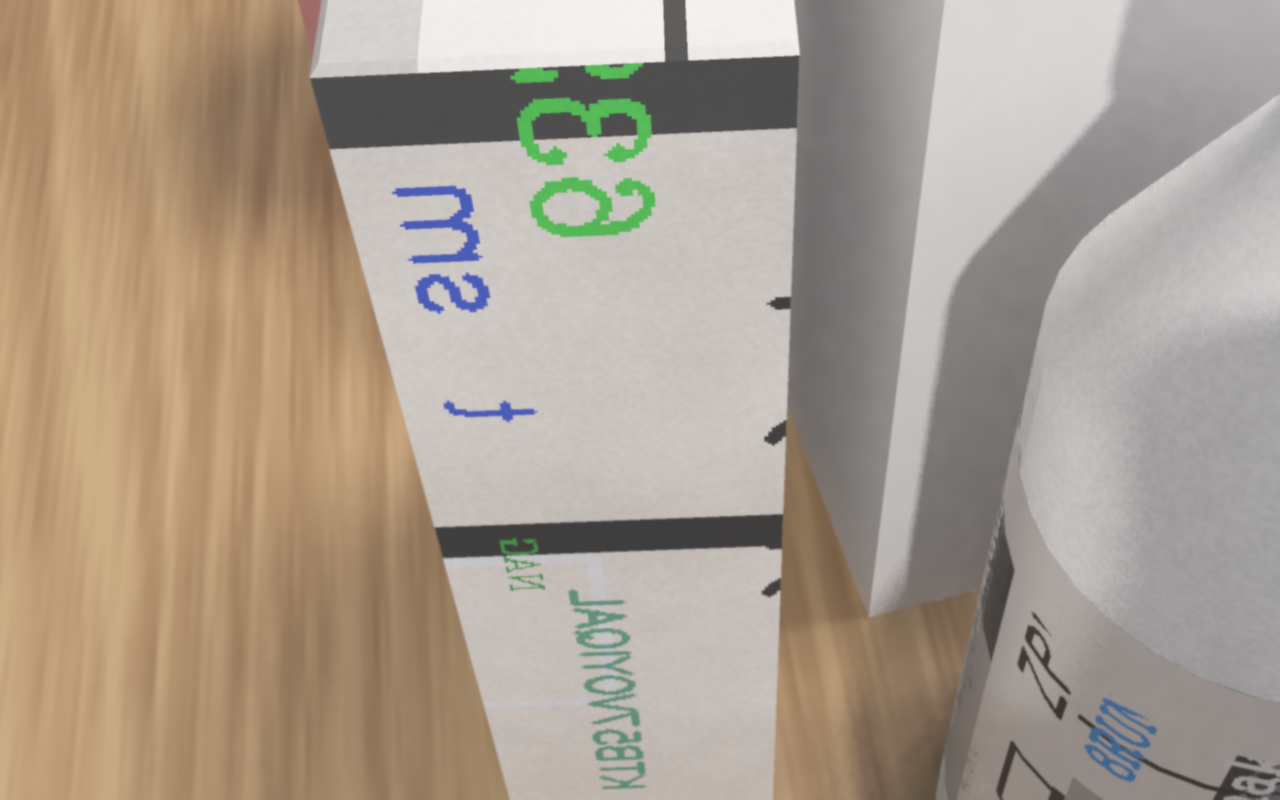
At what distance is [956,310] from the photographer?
0.232 meters

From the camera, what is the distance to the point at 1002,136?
0.676ft

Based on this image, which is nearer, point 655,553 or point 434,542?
point 655,553

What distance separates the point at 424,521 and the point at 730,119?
18.7 cm

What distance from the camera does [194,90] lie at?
1.281 feet

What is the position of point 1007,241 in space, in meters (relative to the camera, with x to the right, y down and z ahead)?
(0.049, -0.021, 0.223)

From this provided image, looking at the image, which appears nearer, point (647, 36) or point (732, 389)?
point (647, 36)

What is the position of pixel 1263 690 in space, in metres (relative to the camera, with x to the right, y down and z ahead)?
(0.064, 0.030, 0.171)

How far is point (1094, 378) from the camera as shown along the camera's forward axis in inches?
6.65

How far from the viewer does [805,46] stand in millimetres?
250

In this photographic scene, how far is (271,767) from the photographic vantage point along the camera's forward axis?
286 mm

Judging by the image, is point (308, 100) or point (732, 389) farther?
point (308, 100)

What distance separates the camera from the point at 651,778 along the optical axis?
247 mm

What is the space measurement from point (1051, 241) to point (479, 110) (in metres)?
0.111

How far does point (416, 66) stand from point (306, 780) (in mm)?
180

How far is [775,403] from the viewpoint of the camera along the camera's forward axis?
0.172m

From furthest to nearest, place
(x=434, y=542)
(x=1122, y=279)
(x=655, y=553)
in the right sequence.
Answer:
(x=434, y=542), (x=655, y=553), (x=1122, y=279)

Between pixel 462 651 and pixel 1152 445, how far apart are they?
6.44 inches

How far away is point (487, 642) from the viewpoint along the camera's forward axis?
0.213 m

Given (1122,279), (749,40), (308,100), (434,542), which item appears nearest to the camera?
(749,40)

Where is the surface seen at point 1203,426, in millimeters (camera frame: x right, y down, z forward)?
(54, 3, 158)

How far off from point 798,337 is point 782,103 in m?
0.165

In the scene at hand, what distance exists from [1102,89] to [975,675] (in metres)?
0.081
